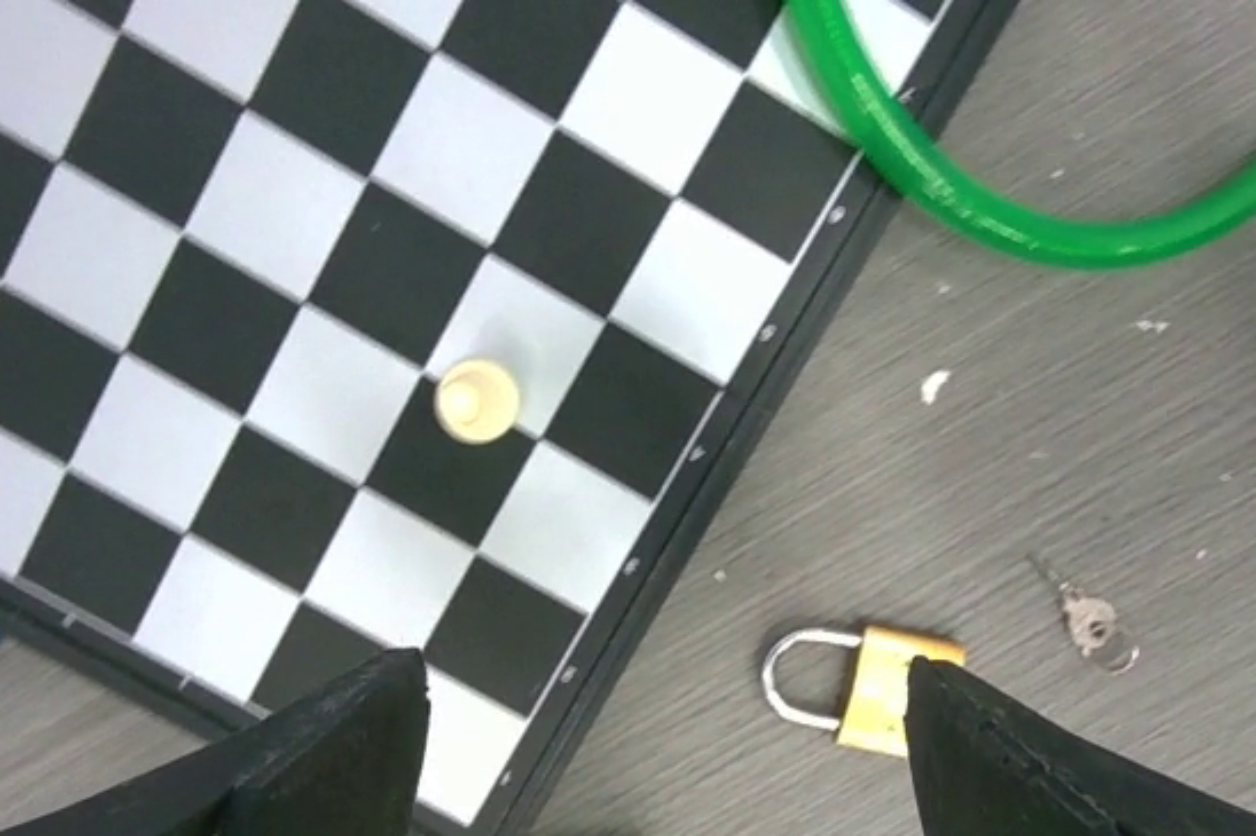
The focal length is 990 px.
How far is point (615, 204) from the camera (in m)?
0.26
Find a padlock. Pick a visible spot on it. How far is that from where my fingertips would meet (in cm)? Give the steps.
Where the fingertips would meet: pixel (659, 675), depth: about 14.9 cm
Padlock: pixel (885, 647), depth: about 28.9 cm
Ahead = object depth - fingertip depth = 28.9 - 14.9 = 14.0 cm
Right of the fingertips: about 6.3 cm
Down from the fingertips: about 0.9 cm
Total distance = sqrt(ahead^2 + right^2 + down^2) = sqrt(14.0^2 + 6.3^2 + 0.9^2) = 15.4 cm
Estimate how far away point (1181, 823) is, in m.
0.08
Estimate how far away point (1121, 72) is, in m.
0.28
